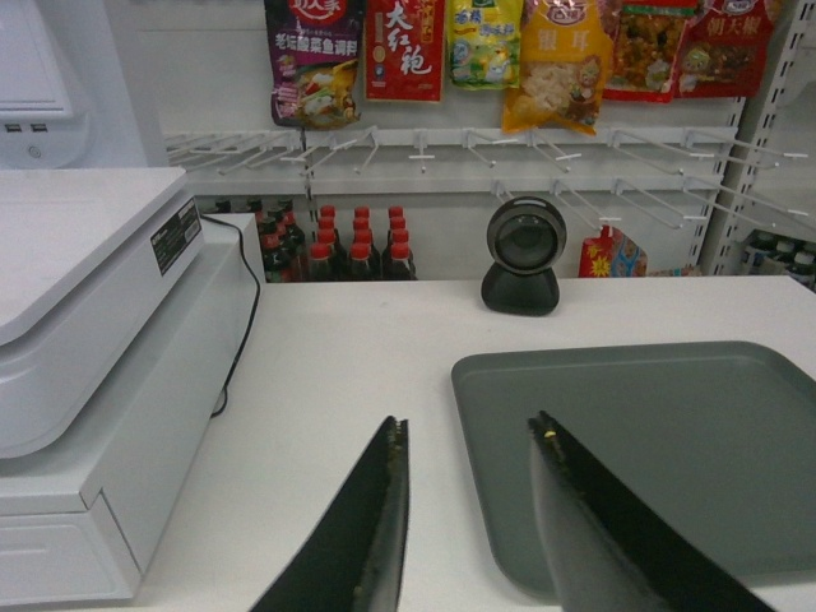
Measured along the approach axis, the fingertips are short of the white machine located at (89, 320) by 175 mm.
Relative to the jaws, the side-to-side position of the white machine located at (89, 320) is 196 mm to the left.
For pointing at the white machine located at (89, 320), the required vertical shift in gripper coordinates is down.
